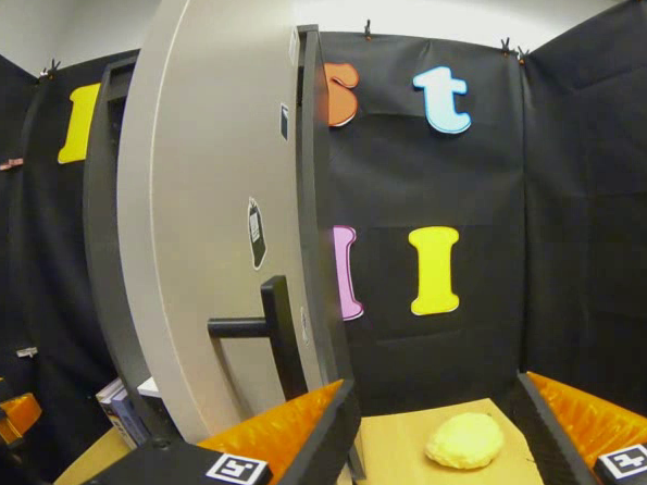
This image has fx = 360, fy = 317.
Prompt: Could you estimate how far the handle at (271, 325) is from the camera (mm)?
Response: I'd say 129 millimeters.

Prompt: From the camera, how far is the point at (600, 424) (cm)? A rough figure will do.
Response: Estimated at 7 centimeters.

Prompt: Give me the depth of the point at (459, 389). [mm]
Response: I'd estimate 1024 millimeters.

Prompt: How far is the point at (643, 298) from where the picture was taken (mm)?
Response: Around 514 millimeters.

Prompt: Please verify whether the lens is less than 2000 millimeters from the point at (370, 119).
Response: Yes.

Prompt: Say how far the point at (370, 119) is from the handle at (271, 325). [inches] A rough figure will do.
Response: About 35 inches, straight-line.

